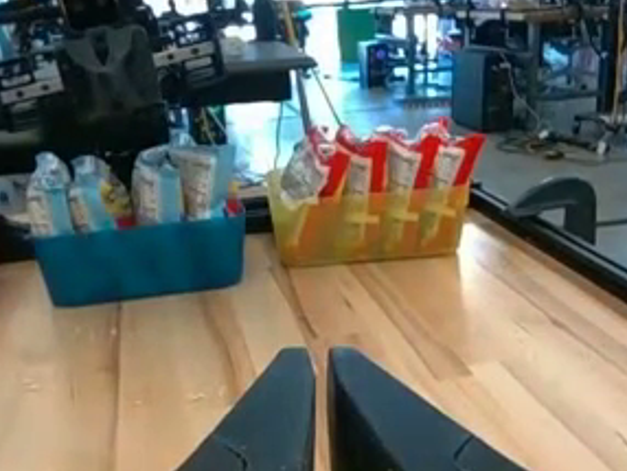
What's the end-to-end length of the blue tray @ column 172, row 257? I'd put the blue tray @ column 172, row 257 at 0.168 m.
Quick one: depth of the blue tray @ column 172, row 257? Close to 0.609 m.
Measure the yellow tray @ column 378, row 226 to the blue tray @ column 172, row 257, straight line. Best guess: 0.189 m.
